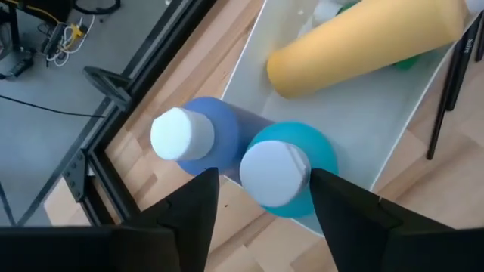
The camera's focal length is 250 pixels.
If this photo were flipped left to right, would the yellow bottle at (363, 38) appear to the right or left of the white cap at (274, 173)?
Left
If the image were wrongly displayed as its mirror image, which way would one look from the blue bottle at (219, 136) to find the yellow bottle at (363, 38), left or right?
Left
Which direction word would guide someone correctly about where the teal paint bottle at (321, 154) is relative to the blue bottle at (219, 136), right or left?
Right
Compared with the yellow bottle at (363, 38), does the teal paint bottle at (321, 154) need the focus ring turned more toward infinity?
No
If someone wrongly assumed the yellow bottle at (363, 38) and the white cap at (274, 173) were equally far from the camera, would they underestimate or overestimate how big the white cap at (274, 173) is compared with the yellow bottle at (363, 38)?
Overestimate
